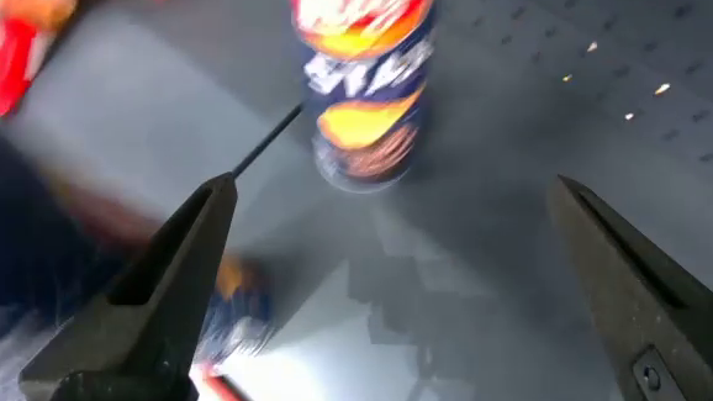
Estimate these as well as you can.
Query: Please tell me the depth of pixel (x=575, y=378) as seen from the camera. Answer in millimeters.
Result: 235 millimeters.
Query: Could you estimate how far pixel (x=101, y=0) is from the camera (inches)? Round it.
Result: 14 inches.
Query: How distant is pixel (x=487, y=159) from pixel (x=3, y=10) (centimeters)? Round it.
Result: 36 centimeters.
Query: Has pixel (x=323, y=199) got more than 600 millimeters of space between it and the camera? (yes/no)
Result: No.
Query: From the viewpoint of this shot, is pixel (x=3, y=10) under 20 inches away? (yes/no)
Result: Yes.
